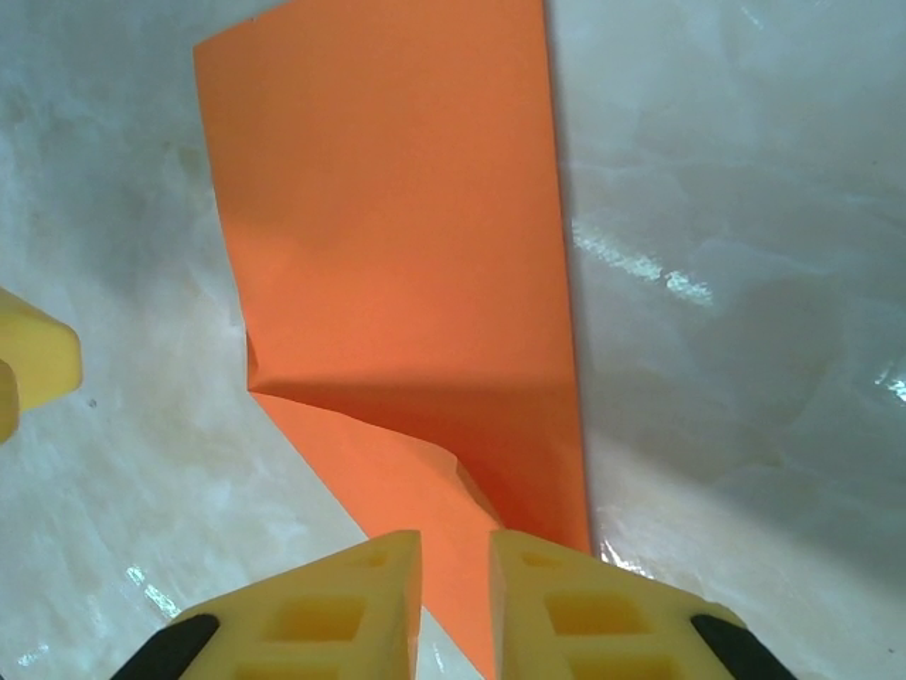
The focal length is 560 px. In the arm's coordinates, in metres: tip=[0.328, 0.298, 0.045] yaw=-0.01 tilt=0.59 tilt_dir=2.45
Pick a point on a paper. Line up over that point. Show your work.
Paper: pixel (378, 131)
Where the gripper would land: (528, 491)
Gap right in the picture ≈ -0.037 m
Gap up in the picture ≈ 0.082 m
Picture right, in the arm's axes = (cos(yaw), sin(yaw)) = (cos(-0.01), sin(-0.01)) = (1.000, -0.010)
Picture up, in the arm's axes = (-sin(yaw), cos(yaw)) = (0.010, 1.000)
Move = gap right × picture right + gap up × picture up = -0.037 × (1.000, -0.010) + 0.082 × (0.010, 1.000) = (-0.036, 0.082) m
Goal = tip + move = (0.328, 0.298) + (-0.036, 0.082) = (0.292, 0.380) m
Length of the move = √((-0.036)² + 0.082²) = 0.090 m
Lined up before moving (within 0.02 m)? 0.090 ≥ 0.02, so no
